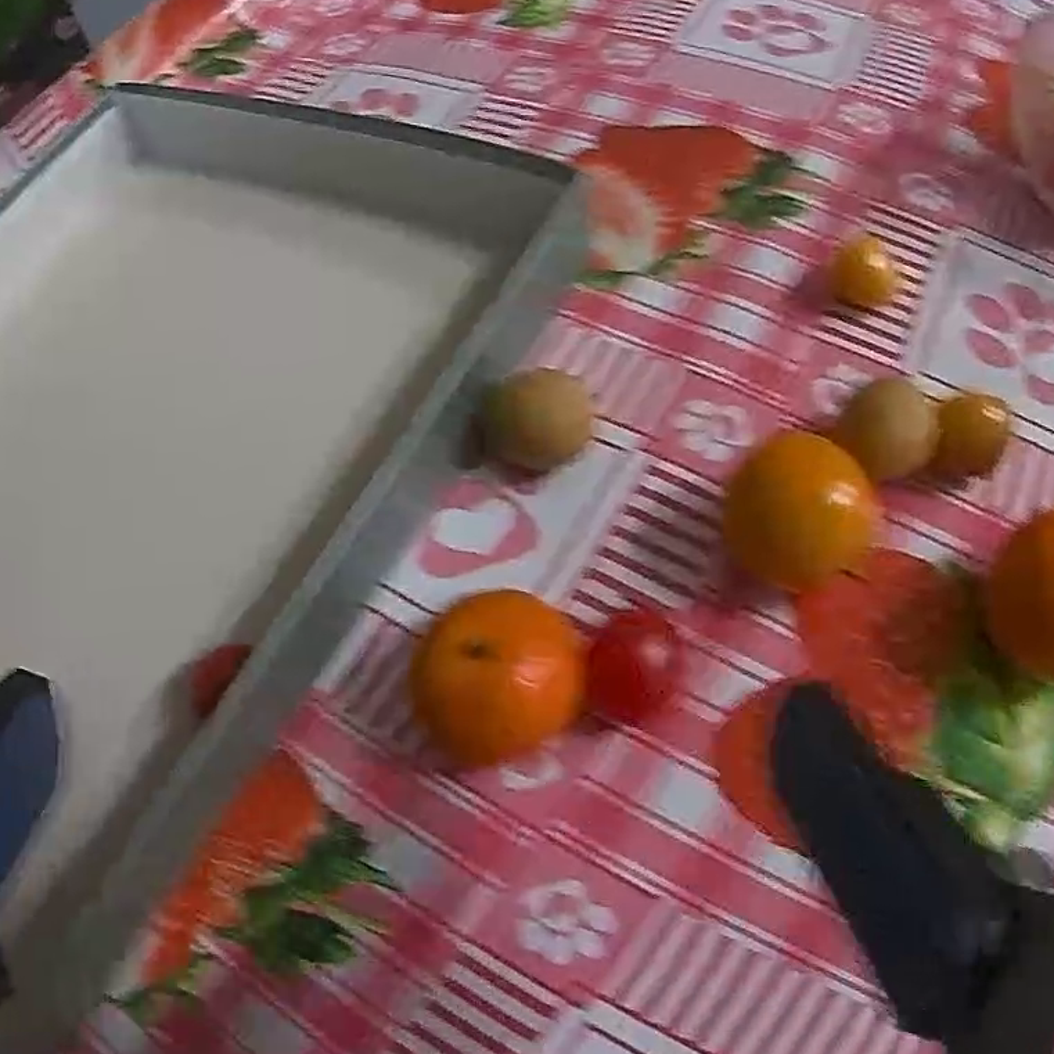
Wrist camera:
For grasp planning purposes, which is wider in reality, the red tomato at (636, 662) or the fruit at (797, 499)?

The fruit.

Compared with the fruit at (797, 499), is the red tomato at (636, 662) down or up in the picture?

Down.

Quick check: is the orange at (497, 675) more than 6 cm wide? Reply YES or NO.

NO.

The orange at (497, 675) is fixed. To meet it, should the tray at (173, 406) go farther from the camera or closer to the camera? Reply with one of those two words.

Closer.

